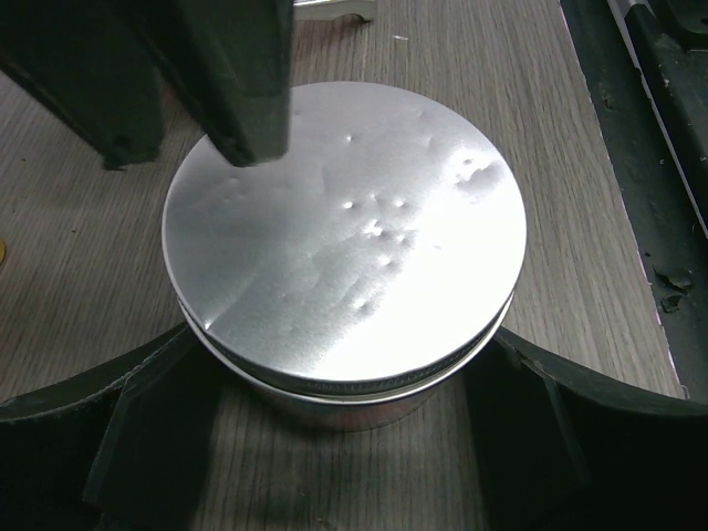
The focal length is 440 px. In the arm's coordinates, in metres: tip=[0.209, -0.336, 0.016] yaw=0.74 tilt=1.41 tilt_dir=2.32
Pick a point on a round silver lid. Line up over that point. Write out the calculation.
Round silver lid: at (345, 264)
Going straight down, the gripper lands at: (345, 320)
Offset right in the picture ≈ 0.003 m
Offset up in the picture ≈ -0.014 m, ignoring height (the point only appears above the landing spot because of the viewpoint)
Picture right, in the arm's axes = (cos(yaw), sin(yaw)) = (cos(0.74), sin(0.74)) = (0.738, 0.674)
Picture up, in the arm's axes = (-sin(yaw), cos(yaw)) = (-0.674, 0.738)
Move = offset right · picture right + offset up · picture up = 0.003 · (0.738, 0.674) + (-0.014) · (-0.674, 0.738) = (0.012, -0.008) m
New position = tip + move = (0.209, -0.336) + (0.012, -0.008) = (0.221, -0.344) m
Distance to move = √(0.012² + (-0.008)²) = 0.014 m
Lined up before the move (within 0.02 m)? 0.014 < 0.02, so yes
